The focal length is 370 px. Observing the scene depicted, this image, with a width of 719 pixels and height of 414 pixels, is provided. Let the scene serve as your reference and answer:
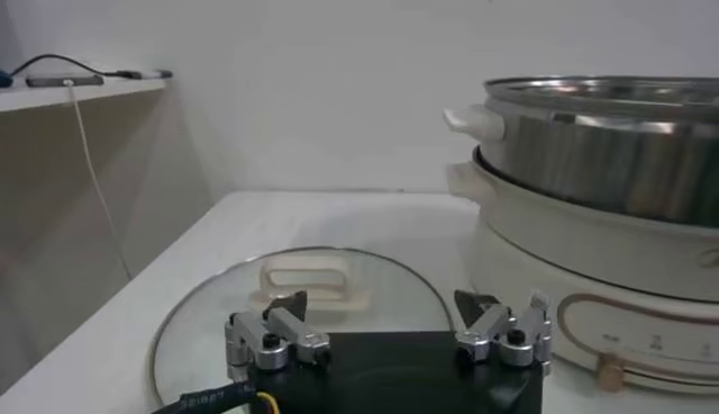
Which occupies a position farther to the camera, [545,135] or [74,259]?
[74,259]

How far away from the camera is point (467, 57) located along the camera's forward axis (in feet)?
2.001

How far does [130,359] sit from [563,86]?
54.1 centimetres

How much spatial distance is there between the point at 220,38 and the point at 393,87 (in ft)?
1.009

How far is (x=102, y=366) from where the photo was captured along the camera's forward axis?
0.326 meters

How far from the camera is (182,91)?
0.666 m

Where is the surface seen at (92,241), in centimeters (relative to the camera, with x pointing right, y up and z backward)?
(-58.5, -6.6, -79.1)

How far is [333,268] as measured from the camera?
342 mm

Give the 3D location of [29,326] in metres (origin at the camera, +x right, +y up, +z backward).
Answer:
(-0.826, -0.287, -0.906)

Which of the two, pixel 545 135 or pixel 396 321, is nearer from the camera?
pixel 545 135

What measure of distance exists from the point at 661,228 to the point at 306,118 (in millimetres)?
552

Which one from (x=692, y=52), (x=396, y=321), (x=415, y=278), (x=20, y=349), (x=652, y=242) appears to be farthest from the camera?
(x=20, y=349)

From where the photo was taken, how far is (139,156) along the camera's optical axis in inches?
28.30

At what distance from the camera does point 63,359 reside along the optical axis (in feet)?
1.098

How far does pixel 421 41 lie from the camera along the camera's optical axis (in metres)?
0.605

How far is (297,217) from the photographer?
0.606 m

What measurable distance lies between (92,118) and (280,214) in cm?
42.6
